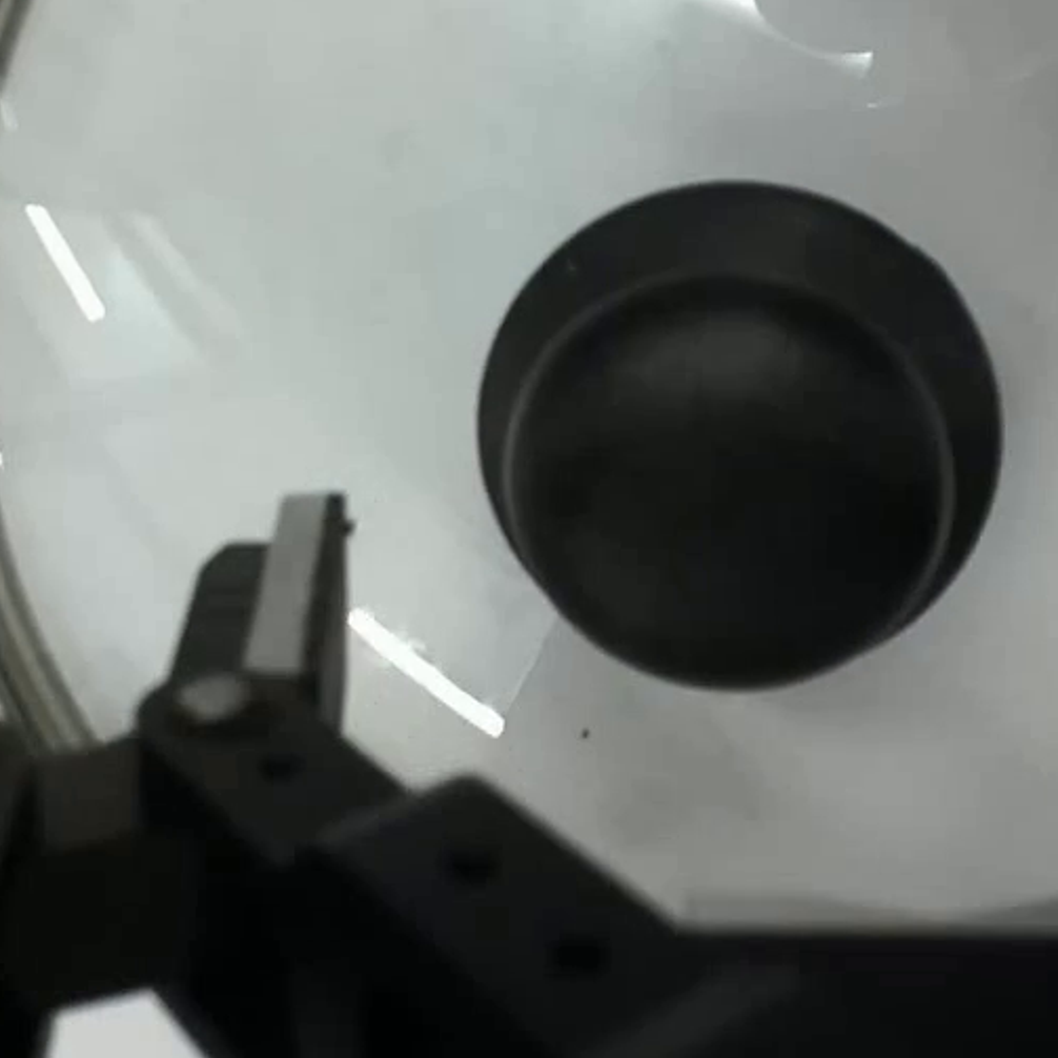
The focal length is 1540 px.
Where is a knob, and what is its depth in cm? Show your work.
Location: (724, 446)
Endpoints: (511, 544), (969, 316)
Apparent size = √((969 - 511)² + (544 - 316)²) = 512 px
Physical size ≈ 5.7 cm
Distance = focal length × physical size / apparent size = 1540 × 5.7 / 512 = 17.1 cm
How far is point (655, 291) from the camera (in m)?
0.168
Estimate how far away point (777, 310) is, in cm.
16.4
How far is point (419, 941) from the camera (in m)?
0.087
